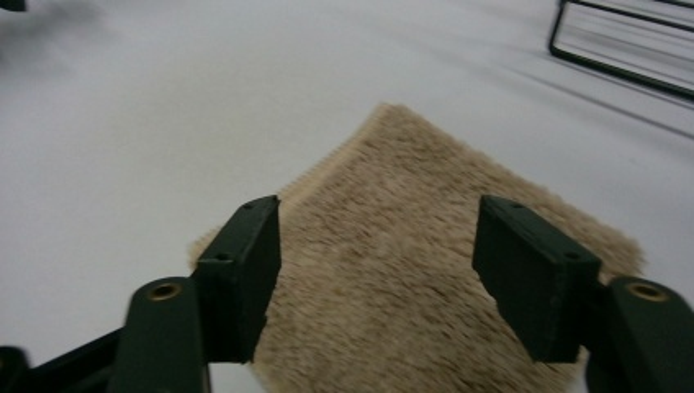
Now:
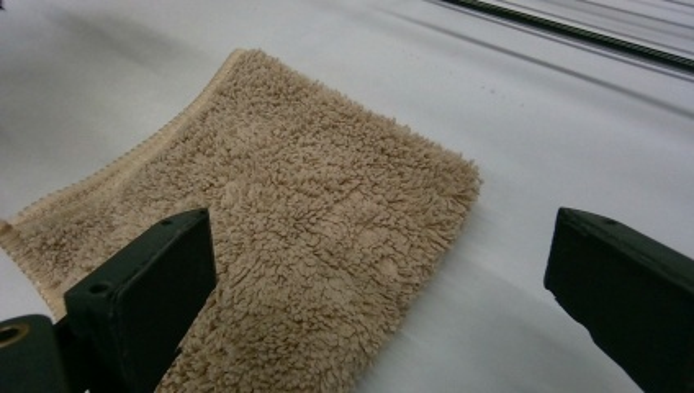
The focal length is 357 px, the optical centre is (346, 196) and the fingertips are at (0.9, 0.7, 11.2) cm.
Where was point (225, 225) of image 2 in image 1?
[385, 275]
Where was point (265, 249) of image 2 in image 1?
[427, 305]
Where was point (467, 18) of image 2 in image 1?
[596, 81]
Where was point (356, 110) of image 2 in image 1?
[505, 174]
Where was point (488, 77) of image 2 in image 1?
[628, 146]
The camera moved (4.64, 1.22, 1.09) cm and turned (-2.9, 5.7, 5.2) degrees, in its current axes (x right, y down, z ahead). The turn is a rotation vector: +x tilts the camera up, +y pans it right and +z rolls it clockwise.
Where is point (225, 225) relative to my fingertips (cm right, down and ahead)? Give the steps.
In image 1: (385, 275)
Lens distortion: small
With the camera's turn undone = (385, 275) rotated by (2.9, -5.7, -5.2) degrees = (355, 254)
Parallax in x = 355 − 225 = 130 px
Pixels from centre = 355 − 346 = 9 px
Depth = (focal length × move right − pixels from centre × move ahead) / parallax = (357 × 4.64 − 9 × 1.09) / 130 = (1656.48 − 9.81) / 130 = 1646.67 / 130 = 12.7 cm
Right of the camera = (x − centre x) × depth / focal length = (225 − 346) × 12.7 / 357 = -4.3 cm
Down from the camera = (y − centre y) × depth / focal length = (225 − 196) × 12.7 / 357 = 1.0 cm
From the fingertips = (right, down, depth) − fingertips = (-4.3, 1.0, 12.7) − (0.9, 0.7, 11.2) = (-5.2, 0.3, 1.5) cm
Would the fingertips close on that exact spot? no
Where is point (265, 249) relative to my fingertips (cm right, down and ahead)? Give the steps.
In image 1: (427, 305)
Lens distortion: small
With the camera's turn undone = (427, 305) rotated by (2.9, -5.7, -5.2) degrees = (398, 278)
Parallax in x = 398 − 265 = 133 px
Pixels from centre = 398 − 346 = 52 px
Depth = (focal length × move right − pixels from centre × move ahead) / parallax = (357 × 4.64 − 52 × 1.09) / 133 = (1656.48 − 56.68) / 133 = 1599.8 / 133 = 12.0 cm
Right of the camera = (x − centre x) × depth / focal length = (265 − 346) × 12.0 / 357 = -2.7 cm
Down from the camera = (y − centre y) × depth / focal length = (249 − 196) × 12.0 / 357 = 1.8 cm
From the fingertips = (right, down, depth) − fingertips = (-2.7, 1.8, 12.0) − (0.9, 0.7, 11.2) = (-3.6, 1.1, 0.8) cm
Would the fingertips close on that exact spot? maybe
